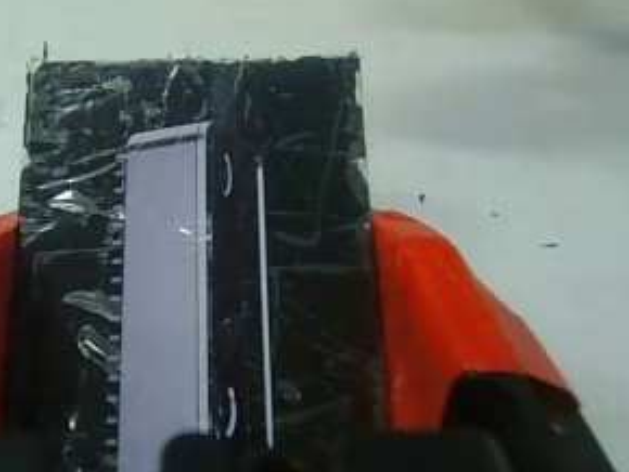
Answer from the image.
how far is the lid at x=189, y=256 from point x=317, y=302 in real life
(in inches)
Best guess: 0.9in.
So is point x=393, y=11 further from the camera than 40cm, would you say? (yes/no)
No.
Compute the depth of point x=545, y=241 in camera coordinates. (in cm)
I'd estimate 18.2cm.
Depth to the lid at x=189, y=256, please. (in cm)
About 10.5cm from the camera.
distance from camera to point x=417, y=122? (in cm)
About 20.0cm.
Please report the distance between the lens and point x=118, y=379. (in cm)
That's 9.6cm.
